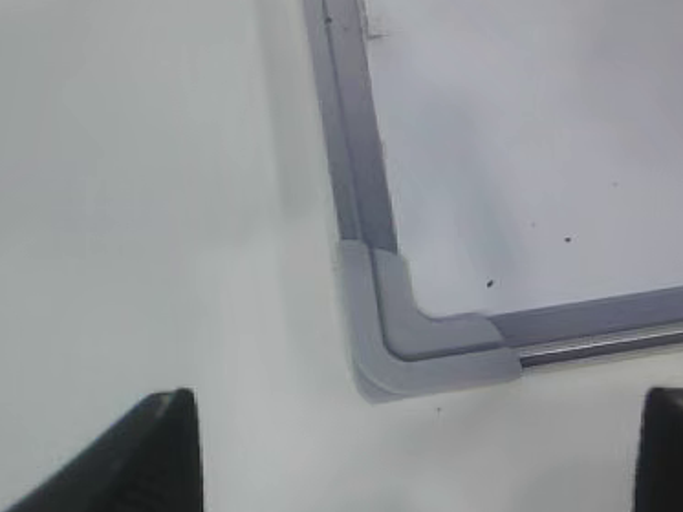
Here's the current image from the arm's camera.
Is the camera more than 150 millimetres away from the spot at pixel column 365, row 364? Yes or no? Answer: yes
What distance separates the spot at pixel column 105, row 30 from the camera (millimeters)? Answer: 299
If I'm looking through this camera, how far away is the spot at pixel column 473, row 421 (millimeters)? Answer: 267
